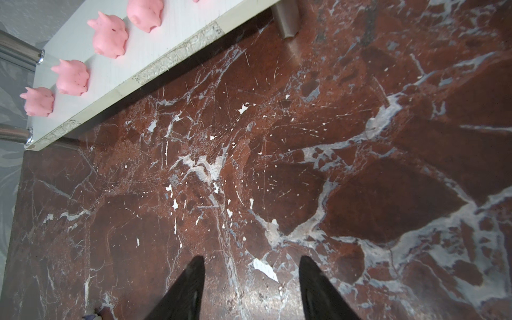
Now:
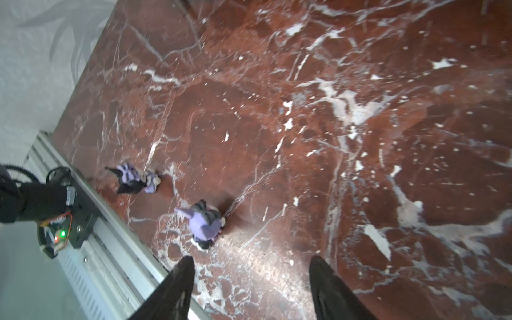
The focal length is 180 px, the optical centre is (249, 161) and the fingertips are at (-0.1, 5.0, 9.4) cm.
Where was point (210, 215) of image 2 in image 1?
out of view
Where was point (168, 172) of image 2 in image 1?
[105, 304]
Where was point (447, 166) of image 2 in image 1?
[276, 181]
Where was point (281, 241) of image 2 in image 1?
[206, 316]
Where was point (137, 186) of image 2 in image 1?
out of view
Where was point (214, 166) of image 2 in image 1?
[137, 276]
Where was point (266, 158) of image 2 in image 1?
[170, 243]
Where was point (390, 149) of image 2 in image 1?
[241, 188]
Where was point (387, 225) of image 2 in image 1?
[265, 251]
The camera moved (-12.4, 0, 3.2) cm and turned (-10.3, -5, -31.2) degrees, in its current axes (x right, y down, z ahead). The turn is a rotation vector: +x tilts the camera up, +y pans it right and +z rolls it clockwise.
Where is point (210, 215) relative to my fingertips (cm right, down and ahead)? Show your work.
In image 1: out of view, so can't triangulate
Depth by eye ≈ 18.4 cm
Right of the camera ≈ -4.0 cm
Down from the camera ≈ 5.2 cm
Offset = (right, down, depth) - fingertips = (-4.0, 5.2, 18.4) - (-0.1, 5.0, 9.4) = (-3.9, 0.2, 9.0) cm
If I closed now, would that point be between the fingertips? no
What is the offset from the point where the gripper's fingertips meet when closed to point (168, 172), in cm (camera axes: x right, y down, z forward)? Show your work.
In image 1: (105, 304)
Lens distortion: small
Corrected for the turn = (105, 304) rotated by (10.3, 5, 31.2) degrees = (101, 177)
Shift in x = 101 - 168 = -67 px
Pixels from centre = 101 - 249 = -148 px
Depth = (focal length × move right - pixels from centre × move ahead) / shift = (180 × (-12.4) - (-148) × 3.2) / (-67) = (-2232 - (-473.6)) / (-67) = -1758.4 / (-67) = 26.2 cm
Right of the camera = (x - centre x) × depth / focal length = (168 - 249) × 26.2 / 180 = -11.8 cm
Down from the camera = (y - centre y) × depth / focal length = (172 - 161) × 26.2 / 180 = 1.6 cm
Offset = (right, down, depth) - fingertips = (-11.8, 1.6, 26.2) - (-0.1, 5.0, 9.4) = (-11.7, -3.4, 16.8) cm
If I closed now, would that point be between the fingertips? no
